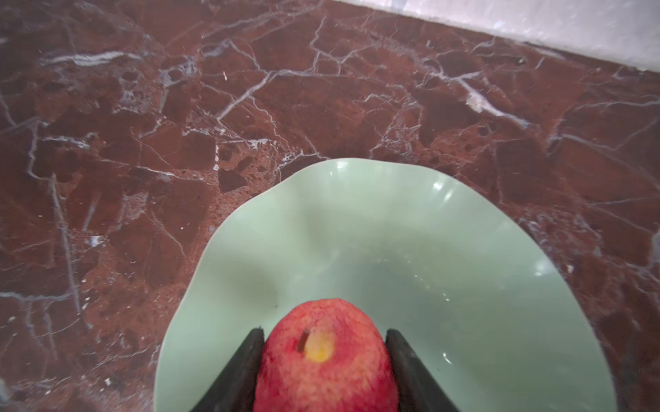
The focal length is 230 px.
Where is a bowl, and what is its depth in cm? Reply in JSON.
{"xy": [381, 235], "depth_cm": 17.4}
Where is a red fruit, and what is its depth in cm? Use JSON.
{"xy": [326, 368], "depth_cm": 7.5}
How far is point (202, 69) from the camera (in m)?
0.273
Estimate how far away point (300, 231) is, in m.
0.167
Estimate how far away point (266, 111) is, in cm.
25.1
